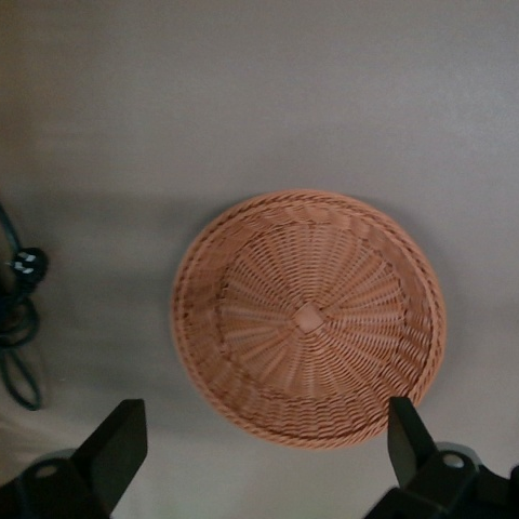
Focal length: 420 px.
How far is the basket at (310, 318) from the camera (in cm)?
44.9
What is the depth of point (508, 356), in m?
0.489
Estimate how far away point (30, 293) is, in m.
0.524
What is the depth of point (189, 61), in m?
0.439
